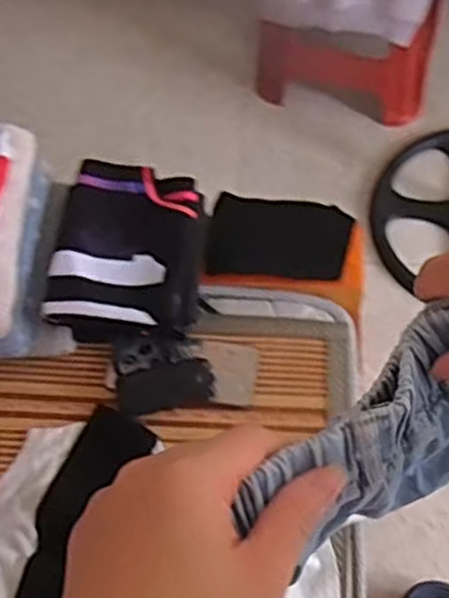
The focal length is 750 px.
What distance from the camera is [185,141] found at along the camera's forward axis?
1705 mm

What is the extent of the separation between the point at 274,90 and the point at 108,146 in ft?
1.33

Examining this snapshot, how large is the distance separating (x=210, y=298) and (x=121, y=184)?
17.4cm

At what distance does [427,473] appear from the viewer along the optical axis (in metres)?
0.37

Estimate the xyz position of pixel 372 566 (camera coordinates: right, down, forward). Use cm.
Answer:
(25.5, 46.4, 122.6)

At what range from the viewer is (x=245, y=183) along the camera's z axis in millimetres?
1626

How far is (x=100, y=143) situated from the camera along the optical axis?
168.2cm

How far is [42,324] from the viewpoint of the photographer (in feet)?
2.94

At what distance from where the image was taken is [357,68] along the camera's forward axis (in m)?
1.66

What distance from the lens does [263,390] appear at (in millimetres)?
870

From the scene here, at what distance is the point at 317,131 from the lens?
5.822ft

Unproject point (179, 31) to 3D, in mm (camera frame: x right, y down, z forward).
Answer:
(-98, -635, 1956)

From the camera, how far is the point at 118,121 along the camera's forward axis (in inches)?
68.74

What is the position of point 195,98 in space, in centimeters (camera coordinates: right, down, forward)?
(-5.7, -44.5, 180.7)

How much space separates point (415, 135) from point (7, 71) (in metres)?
0.96

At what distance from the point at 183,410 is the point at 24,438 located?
0.589 feet

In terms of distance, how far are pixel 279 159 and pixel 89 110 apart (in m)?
0.46

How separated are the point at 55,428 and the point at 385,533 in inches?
26.08
